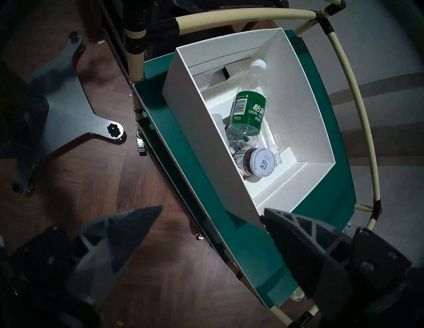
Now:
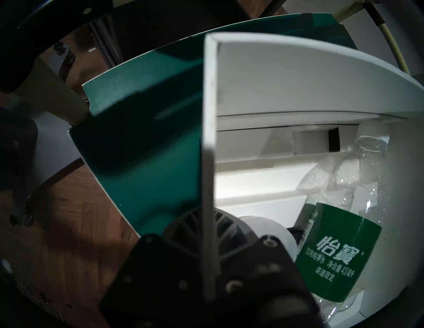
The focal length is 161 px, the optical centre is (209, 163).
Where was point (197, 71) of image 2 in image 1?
hidden
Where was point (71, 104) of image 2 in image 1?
[142, 70]
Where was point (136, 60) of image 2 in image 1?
[169, 55]
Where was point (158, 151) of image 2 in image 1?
hidden
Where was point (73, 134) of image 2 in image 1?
[136, 86]
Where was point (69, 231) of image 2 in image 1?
[69, 200]
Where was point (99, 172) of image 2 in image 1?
[148, 106]
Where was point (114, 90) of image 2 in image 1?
[158, 68]
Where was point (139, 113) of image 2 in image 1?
hidden
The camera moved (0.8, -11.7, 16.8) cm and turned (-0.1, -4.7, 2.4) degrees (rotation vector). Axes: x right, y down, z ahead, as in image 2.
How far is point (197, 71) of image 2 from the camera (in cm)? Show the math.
In image 1: hidden, so can't triangulate
Estimated depth ≈ 17.3 cm
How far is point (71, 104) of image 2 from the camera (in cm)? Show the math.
In image 1: (142, 70)
Lens distortion: too large to triangulate
Estimated depth ≈ 11.7 cm
